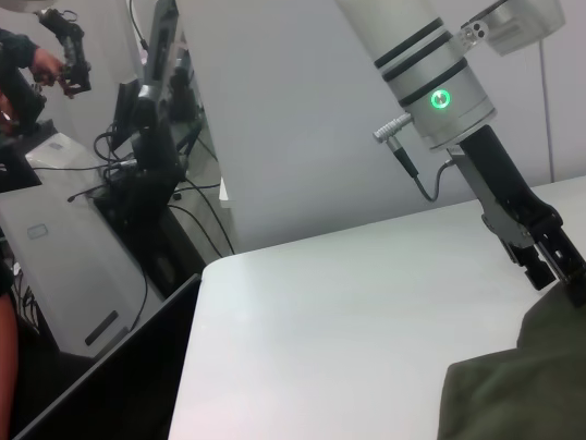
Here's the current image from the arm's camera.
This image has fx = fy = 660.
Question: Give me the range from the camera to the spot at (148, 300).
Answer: 170.9 cm

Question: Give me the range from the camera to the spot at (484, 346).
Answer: 50.1 cm

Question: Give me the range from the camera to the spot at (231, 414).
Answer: 49.8 cm

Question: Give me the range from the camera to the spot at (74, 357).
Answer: 104.3 cm

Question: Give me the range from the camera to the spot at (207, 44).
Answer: 73.7 cm

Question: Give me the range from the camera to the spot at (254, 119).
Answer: 76.9 cm

